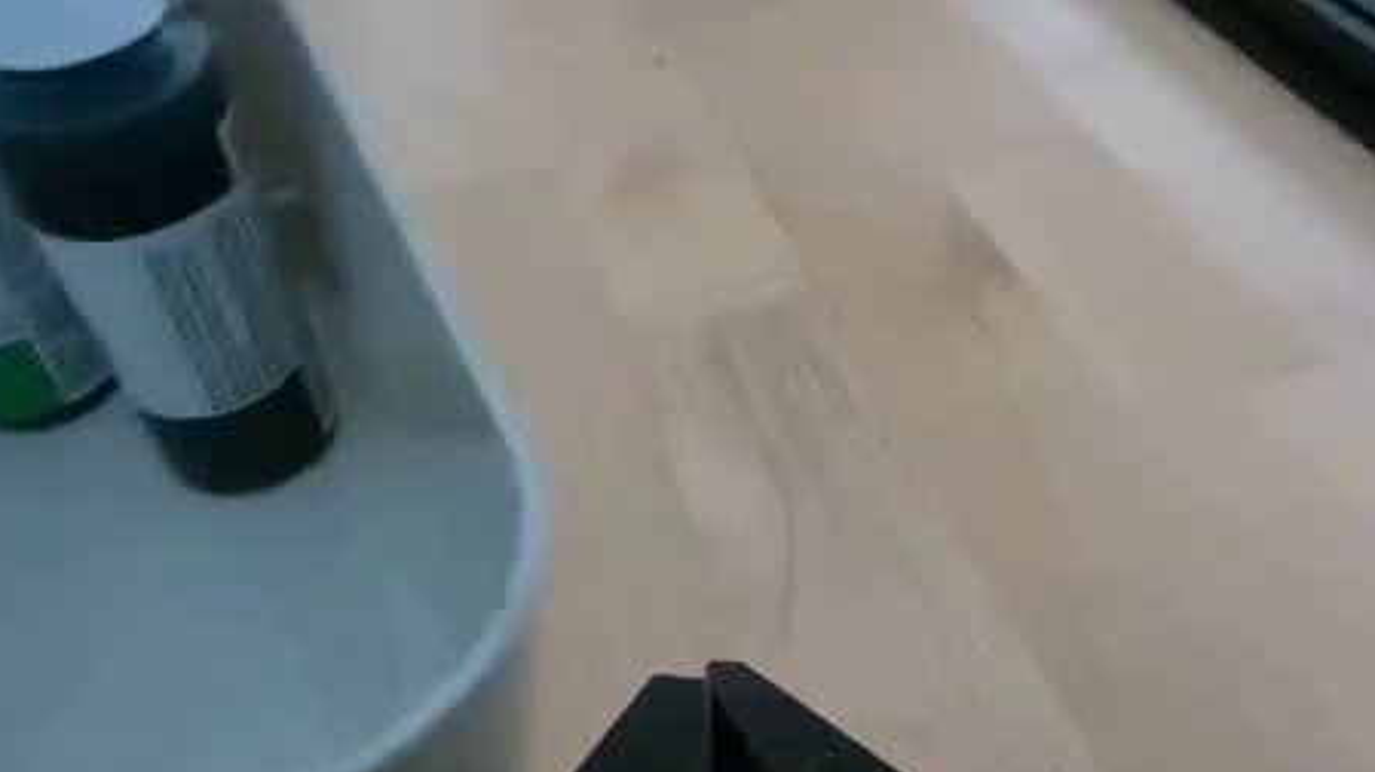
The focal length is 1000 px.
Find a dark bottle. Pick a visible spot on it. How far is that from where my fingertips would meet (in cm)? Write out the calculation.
Where the fingertips would meet: at (705, 699), depth ≈ 10.9 cm
Dark bottle: at (96, 93), depth ≈ 13.5 cm
Forward = object depth - fingertip depth = 13.5 - 10.9 = 2.6 cm
Right of the fingertips ≈ -8.1 cm
Down from the fingertips ≈ -7.8 cm
Straight-line distance = √(forward² + right² + down²) = √(2.6² + (-8.1)² + (-7.8)²) = 11.5 cm
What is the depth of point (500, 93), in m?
0.29
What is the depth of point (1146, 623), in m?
0.17
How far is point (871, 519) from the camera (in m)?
0.19
